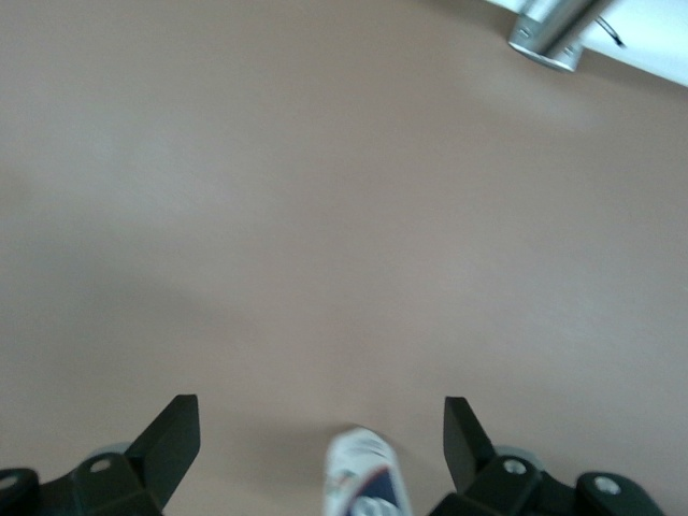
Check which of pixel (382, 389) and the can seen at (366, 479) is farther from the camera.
Probably pixel (382, 389).
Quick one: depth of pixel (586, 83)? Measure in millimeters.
Maybe 502 millimeters.
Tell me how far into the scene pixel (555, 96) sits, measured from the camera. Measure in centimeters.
Around 50.1 centimeters.
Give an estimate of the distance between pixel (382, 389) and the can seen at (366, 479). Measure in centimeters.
The distance is about 12.5 centimeters.
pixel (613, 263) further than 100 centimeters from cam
No.
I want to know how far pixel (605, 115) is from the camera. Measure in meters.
The camera is 0.501 meters from pixel (605, 115).
